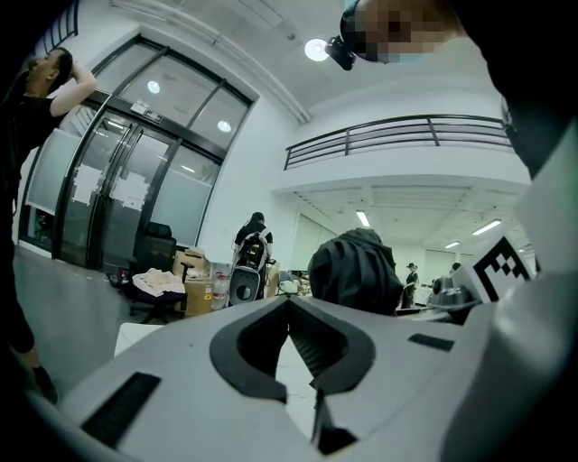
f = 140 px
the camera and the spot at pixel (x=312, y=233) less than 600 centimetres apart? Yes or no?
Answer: yes
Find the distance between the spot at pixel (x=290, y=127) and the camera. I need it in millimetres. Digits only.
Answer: 3286
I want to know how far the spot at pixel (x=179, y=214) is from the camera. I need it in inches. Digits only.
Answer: 79.2
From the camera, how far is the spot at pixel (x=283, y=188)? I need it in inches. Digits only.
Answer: 112.3
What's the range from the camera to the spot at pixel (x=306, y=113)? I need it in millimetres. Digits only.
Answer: 3031
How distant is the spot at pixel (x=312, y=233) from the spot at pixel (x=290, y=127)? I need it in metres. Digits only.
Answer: 3.398
